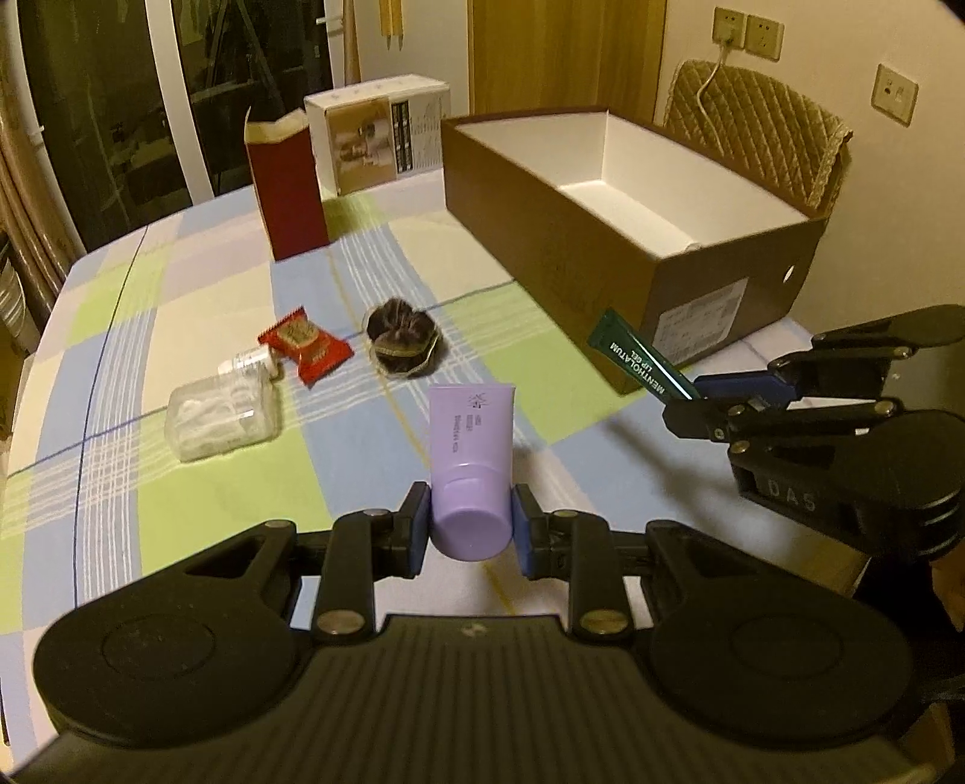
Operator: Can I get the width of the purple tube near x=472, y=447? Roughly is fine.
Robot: 1 inch
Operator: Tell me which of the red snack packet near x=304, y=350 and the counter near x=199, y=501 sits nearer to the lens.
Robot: The counter
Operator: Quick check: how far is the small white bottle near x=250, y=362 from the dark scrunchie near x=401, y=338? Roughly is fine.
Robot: 5 inches
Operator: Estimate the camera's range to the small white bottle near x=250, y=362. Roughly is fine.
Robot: 13 inches
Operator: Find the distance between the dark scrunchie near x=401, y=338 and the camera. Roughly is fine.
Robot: 13 inches
